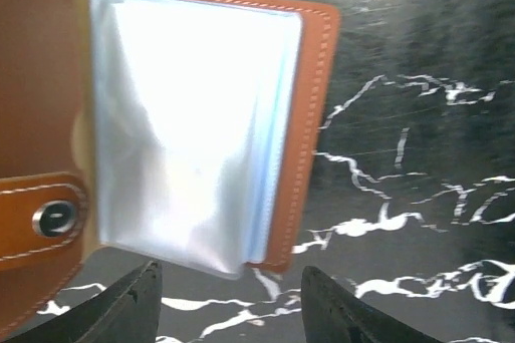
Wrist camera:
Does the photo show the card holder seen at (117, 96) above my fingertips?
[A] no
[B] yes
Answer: [B]
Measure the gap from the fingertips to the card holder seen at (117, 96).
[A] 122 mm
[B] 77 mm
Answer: [B]
